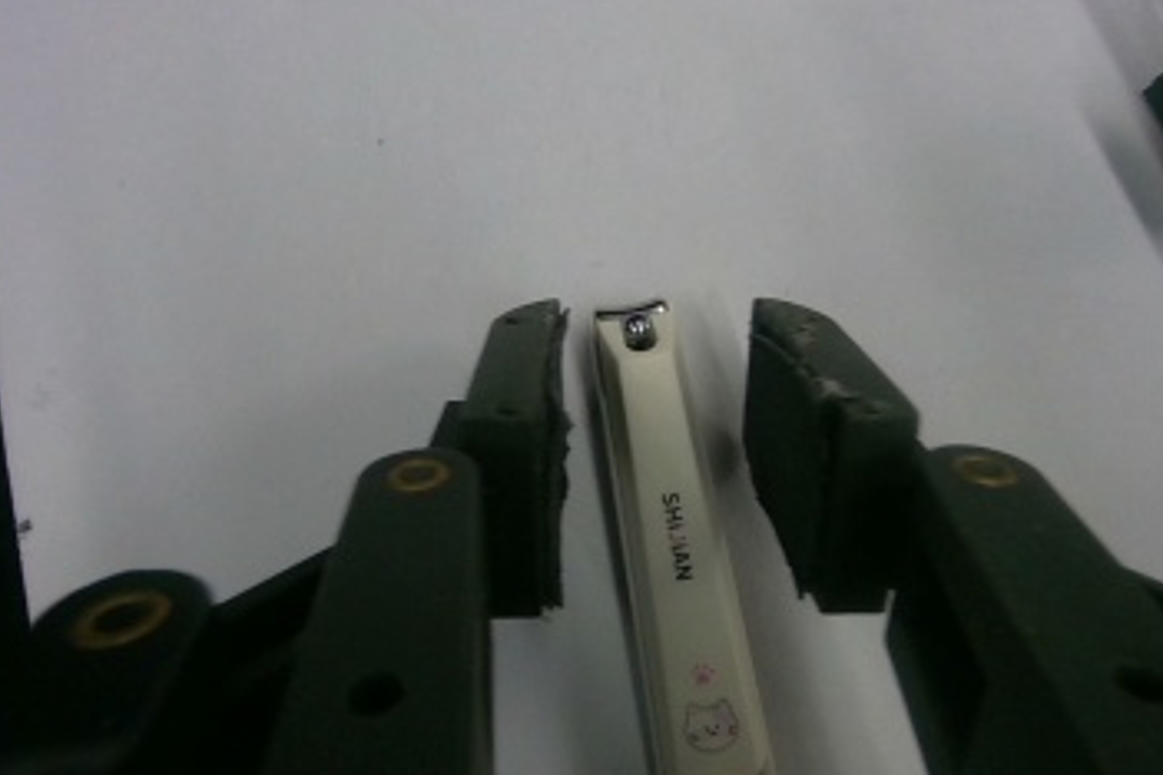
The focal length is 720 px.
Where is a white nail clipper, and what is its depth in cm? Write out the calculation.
Position in the image: (690, 637)
Opposite edges: (624, 551), (722, 535)
Size in the image = sqrt((722 - 624)**2 + (551 - 535)**2) = 99 px
Actual size ~ 1.3 cm
Distance = focal length * actual size / size in the image = 720 * 1.3 / 99 = 9.5 cm
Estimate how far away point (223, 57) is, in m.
0.128
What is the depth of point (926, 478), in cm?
7.1
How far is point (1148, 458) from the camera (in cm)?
11.0
